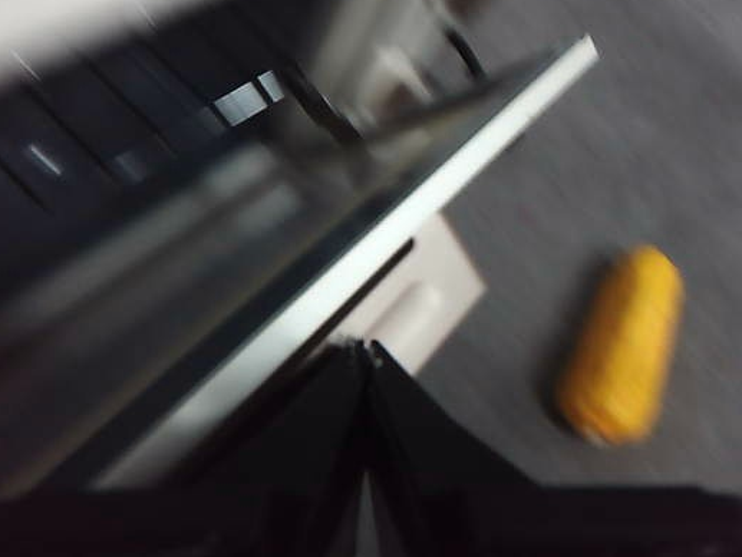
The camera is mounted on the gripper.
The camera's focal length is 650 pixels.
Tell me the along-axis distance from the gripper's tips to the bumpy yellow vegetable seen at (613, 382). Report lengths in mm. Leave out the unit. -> 173
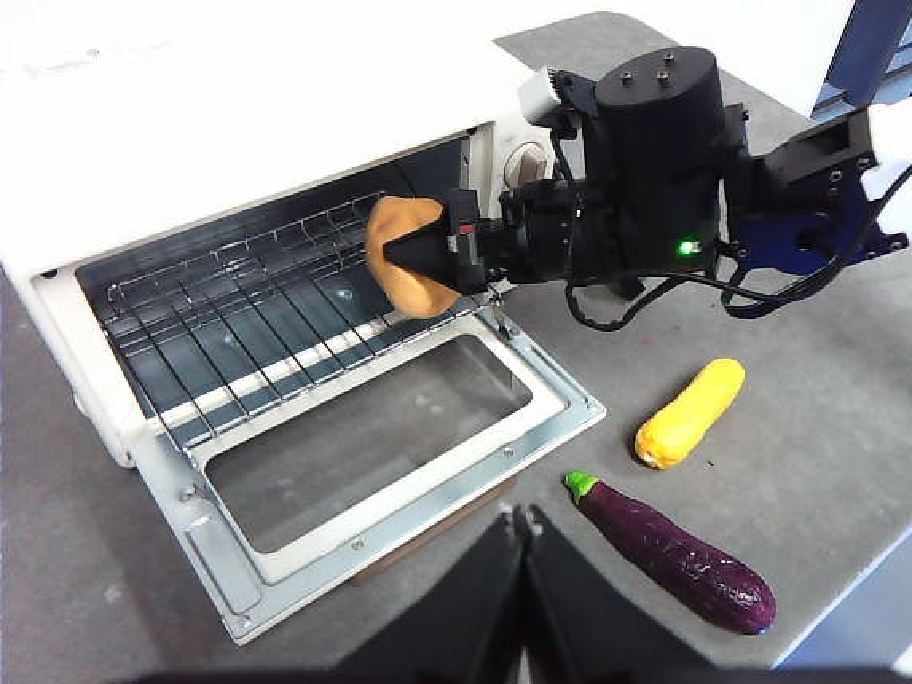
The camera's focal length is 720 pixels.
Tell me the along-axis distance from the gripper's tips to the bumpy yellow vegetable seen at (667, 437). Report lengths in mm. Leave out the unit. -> 382
